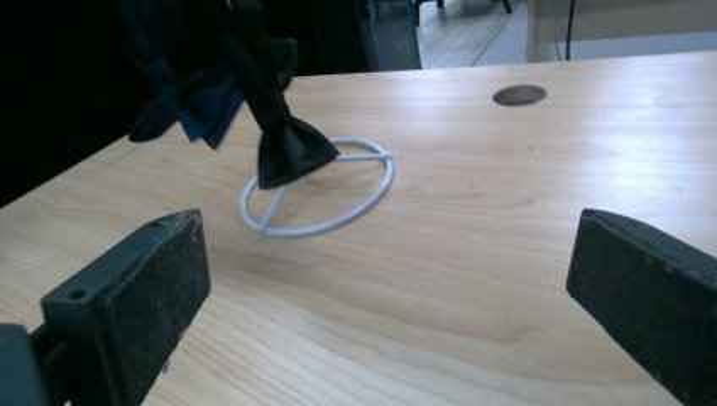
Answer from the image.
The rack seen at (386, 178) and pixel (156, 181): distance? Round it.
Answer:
About 0.27m.
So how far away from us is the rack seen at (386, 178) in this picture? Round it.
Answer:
About 0.30m.
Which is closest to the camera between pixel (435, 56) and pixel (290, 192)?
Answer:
Pixel (290, 192).
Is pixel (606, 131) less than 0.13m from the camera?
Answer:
Nope.
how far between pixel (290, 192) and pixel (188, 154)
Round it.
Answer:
About 0.20m.
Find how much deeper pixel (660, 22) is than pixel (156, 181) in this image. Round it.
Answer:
About 0.73m.
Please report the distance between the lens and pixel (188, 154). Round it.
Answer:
About 0.45m.
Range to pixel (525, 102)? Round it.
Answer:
About 0.35m.
